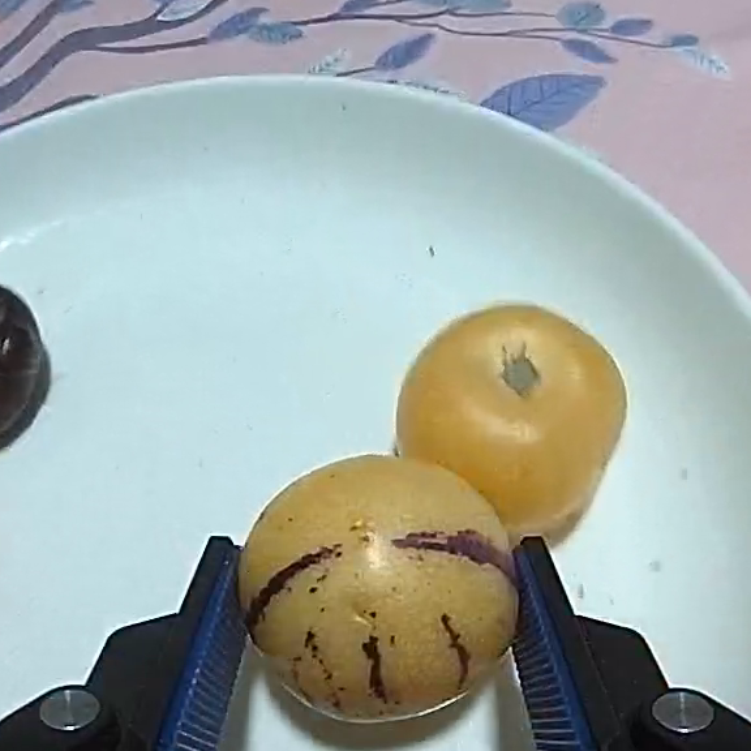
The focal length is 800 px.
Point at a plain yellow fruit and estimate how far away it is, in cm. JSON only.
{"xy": [511, 412], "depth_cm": 13.7}
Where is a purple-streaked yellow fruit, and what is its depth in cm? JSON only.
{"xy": [374, 603], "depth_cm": 10.4}
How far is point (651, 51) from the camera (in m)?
0.278
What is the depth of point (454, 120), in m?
0.198
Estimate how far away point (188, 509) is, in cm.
16.6
